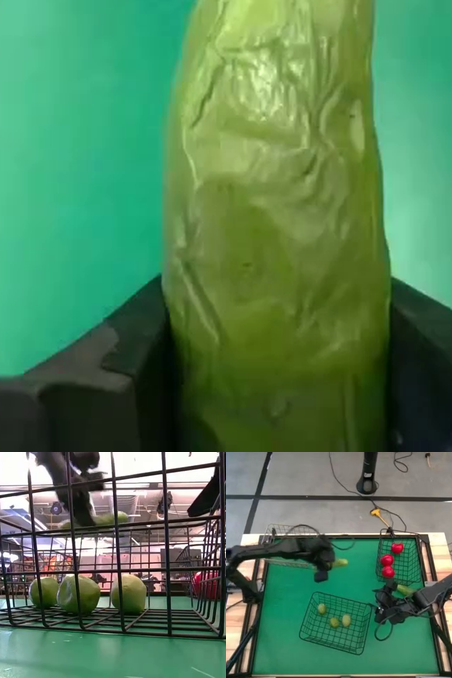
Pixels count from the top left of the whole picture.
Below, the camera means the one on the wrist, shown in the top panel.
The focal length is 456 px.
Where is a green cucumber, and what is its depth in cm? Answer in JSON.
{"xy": [275, 199], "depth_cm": 7.2}
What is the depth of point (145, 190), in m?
0.280
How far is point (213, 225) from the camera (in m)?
0.074
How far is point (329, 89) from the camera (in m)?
0.076
